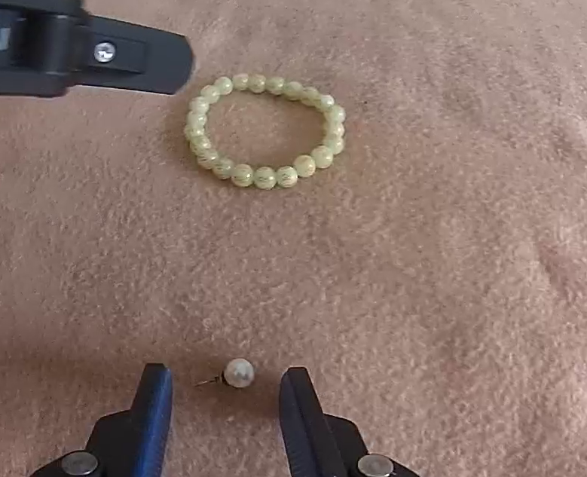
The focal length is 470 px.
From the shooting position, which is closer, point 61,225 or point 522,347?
point 522,347

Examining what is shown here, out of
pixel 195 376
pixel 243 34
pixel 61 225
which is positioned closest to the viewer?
pixel 195 376

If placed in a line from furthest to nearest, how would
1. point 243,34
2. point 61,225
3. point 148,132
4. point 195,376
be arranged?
1. point 243,34
2. point 148,132
3. point 61,225
4. point 195,376

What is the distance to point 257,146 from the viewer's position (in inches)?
6.69

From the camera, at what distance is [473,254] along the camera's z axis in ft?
0.487

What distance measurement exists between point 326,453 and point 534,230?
116mm

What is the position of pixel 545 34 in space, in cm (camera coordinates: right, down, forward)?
(14.3, -11.1, 21.0)

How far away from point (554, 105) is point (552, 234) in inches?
2.80

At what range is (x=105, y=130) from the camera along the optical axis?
0.575ft

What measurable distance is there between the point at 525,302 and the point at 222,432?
0.105m

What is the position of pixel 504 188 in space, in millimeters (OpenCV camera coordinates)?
(79, -19, 160)

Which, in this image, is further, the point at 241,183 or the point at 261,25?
the point at 261,25

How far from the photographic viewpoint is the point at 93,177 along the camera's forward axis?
16.4cm

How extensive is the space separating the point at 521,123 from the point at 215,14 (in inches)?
6.06

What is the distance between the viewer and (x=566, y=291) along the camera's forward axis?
14.2 centimetres

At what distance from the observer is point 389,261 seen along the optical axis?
0.147 meters

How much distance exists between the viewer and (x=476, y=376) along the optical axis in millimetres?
130

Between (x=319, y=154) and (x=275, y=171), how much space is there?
17mm

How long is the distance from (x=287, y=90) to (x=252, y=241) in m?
0.069

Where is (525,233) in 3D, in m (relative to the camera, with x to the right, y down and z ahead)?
(0.084, -0.002, 0.152)

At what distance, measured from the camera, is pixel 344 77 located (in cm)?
18.7

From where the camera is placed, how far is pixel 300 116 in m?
0.177

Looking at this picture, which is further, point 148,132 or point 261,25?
point 261,25
